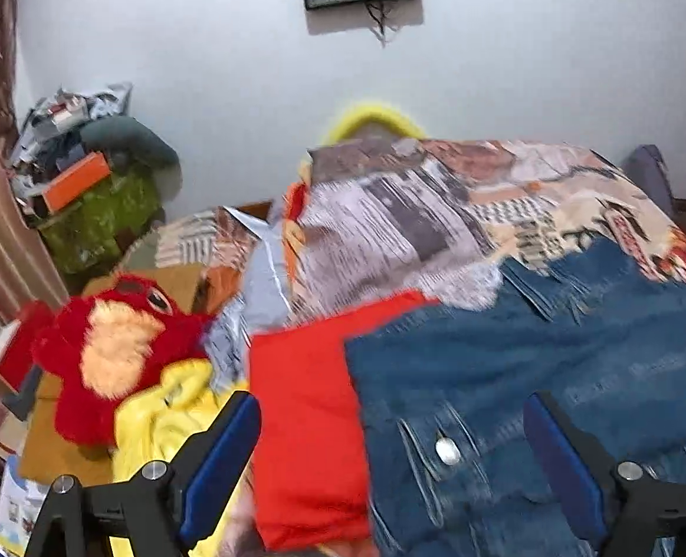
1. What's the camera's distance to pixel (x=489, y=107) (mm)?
1233 mm
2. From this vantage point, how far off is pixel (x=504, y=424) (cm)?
26.3 cm
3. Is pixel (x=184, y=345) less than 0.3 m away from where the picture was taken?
no
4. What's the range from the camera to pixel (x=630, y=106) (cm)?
108.5 cm
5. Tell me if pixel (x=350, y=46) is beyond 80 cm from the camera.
yes
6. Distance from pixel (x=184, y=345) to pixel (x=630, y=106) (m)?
1.816 m
